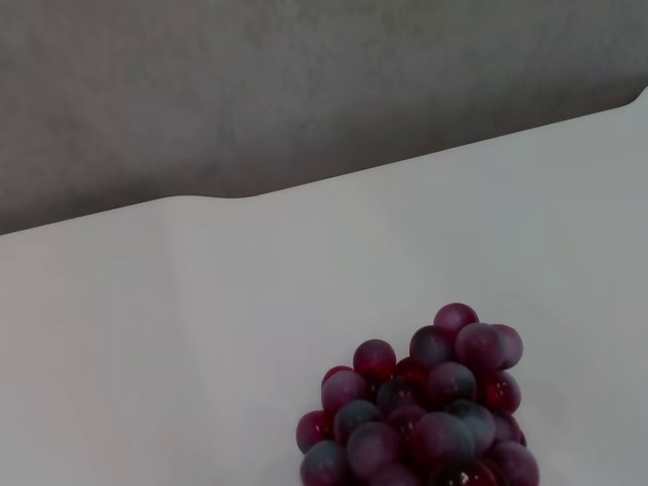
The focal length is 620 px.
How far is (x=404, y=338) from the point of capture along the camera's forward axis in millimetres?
292

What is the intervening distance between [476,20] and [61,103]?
26.4 centimetres

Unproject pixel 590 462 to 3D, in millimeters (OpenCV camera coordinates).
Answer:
(105, 83, 238)

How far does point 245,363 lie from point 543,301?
0.149m

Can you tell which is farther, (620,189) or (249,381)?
(620,189)

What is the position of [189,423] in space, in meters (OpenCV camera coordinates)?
(-0.054, 0.075, 0.261)

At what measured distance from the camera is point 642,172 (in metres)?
0.395

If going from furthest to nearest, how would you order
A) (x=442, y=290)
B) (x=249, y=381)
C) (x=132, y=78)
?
(x=132, y=78) > (x=442, y=290) > (x=249, y=381)

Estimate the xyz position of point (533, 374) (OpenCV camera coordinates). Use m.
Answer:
(0.095, 0.056, 0.272)

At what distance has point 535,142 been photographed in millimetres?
428

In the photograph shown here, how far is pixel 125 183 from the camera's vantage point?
0.401 m

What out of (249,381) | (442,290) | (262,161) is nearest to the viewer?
(249,381)

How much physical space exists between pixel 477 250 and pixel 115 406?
0.658 feet

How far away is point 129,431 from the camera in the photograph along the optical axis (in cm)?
25.9

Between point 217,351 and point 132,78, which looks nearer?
point 217,351

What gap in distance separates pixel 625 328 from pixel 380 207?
0.491ft

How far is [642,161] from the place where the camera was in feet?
1.328

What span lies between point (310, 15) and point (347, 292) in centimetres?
17.1

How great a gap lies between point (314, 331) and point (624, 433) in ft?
0.451

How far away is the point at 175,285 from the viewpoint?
0.330 meters

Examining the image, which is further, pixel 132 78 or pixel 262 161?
pixel 262 161

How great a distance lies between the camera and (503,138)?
17.07 inches

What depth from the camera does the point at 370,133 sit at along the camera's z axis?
431mm
